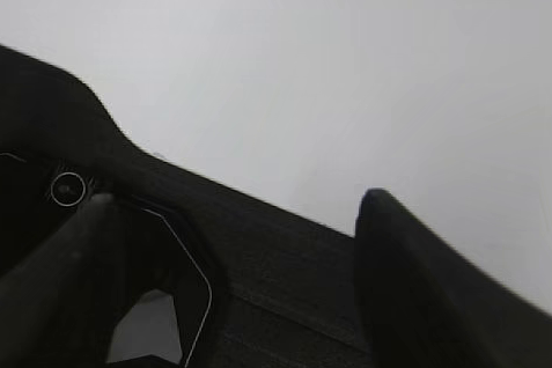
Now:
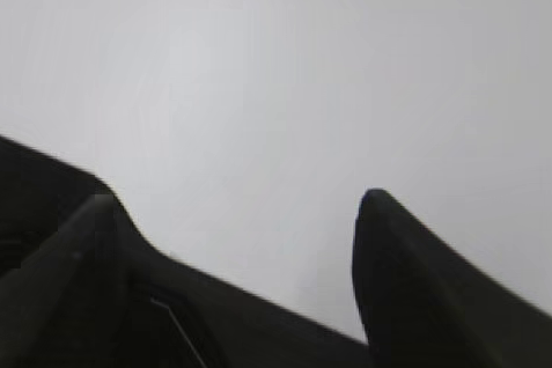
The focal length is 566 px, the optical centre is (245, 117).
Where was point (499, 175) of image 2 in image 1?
[513, 69]
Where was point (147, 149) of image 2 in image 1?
[130, 44]
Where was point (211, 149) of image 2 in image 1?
[200, 44]
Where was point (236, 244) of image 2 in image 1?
[228, 145]
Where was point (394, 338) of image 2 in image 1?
on the gripper
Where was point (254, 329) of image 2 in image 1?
[248, 237]
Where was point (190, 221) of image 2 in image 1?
[179, 121]
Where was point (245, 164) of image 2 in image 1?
[238, 60]
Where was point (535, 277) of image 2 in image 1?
[544, 175]
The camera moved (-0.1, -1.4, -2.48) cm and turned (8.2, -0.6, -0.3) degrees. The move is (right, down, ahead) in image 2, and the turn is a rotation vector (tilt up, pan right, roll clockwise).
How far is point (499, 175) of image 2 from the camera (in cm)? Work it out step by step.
Match in image 1: (513, 69)
Lens distortion: small
With the camera's turn undone = (513, 69) rotated by (-8.2, 0.6, 0.3) degrees = (520, 152)
Parallax in y = 152 - 175 = -23 px
Pixels from centre = 152 - 117 = 35 px
Depth = (focal length · move down - pixels from centre · move ahead) / parallax = (566 · (-1.4) - 35 · (-2.48)) / (-23) = (-792.4 - (-86.8)) / (-23) = -705.6 / (-23) = 30.7 cm
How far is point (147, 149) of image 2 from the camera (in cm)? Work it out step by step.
Match in image 1: (130, 44)
Lens distortion: small
With the camera's turn undone = (130, 44) rotated by (-8.2, 0.6, 0.3) degrees = (137, 125)
Parallax in y = 125 - 149 = -24 px
Pixels from centre = 125 - 117 = 8 px
Depth = (focal length · move down - pixels from centre · move ahead) / parallax = (566 · (-1.4) - 8 · (-2.48)) / (-24) = (-792.4 - (-19.84)) / (-24) = -772.56 / (-24) = 32.2 cm
